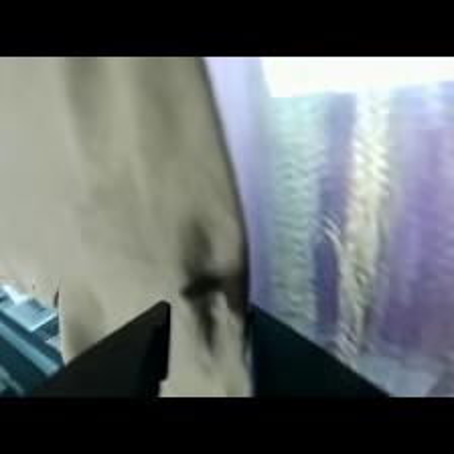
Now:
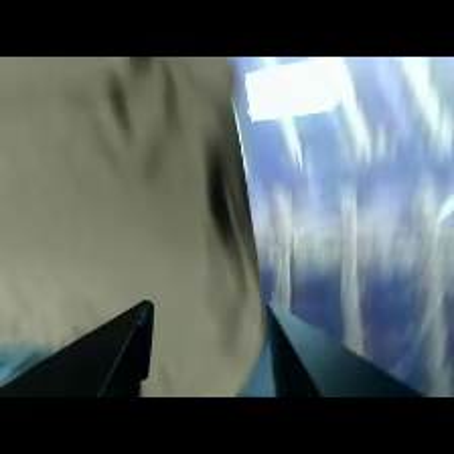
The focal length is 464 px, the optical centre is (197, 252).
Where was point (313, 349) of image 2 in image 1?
on the gripper
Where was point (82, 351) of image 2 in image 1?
on the gripper
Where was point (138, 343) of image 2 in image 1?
on the gripper
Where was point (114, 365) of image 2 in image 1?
on the gripper
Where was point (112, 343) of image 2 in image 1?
on the gripper
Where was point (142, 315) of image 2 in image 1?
on the gripper
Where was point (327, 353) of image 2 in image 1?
on the gripper
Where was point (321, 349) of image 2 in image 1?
on the gripper
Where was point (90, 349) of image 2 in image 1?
on the gripper
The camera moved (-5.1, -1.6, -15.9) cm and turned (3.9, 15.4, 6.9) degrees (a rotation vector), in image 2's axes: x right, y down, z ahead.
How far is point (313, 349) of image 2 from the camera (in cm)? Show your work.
Same point in image 1: it moves with the camera, so can't triangulate
Depth ≈ 14.7 cm
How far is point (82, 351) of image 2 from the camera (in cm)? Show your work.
Same point in image 1: it moves with the camera, so can't triangulate
Depth ≈ 14.3 cm
